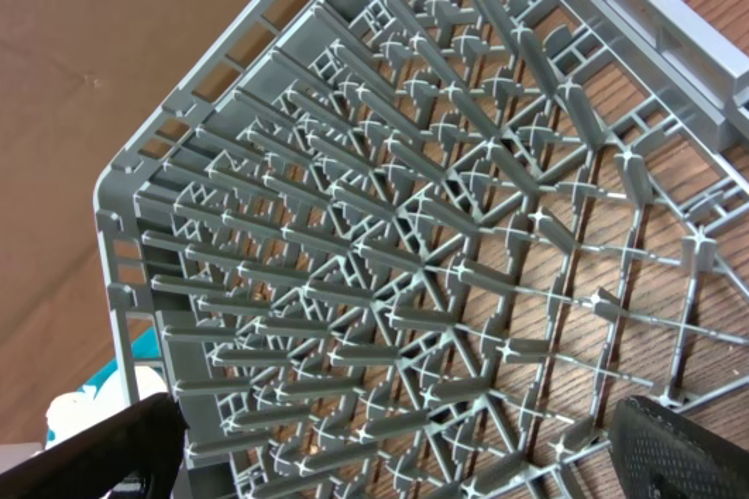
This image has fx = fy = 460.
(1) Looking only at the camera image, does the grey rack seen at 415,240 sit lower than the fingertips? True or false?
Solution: false
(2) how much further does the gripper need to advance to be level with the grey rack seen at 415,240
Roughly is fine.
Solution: 27 centimetres
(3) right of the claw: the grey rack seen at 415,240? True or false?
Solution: true
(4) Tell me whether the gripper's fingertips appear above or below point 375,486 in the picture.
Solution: above
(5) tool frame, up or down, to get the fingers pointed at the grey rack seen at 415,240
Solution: down
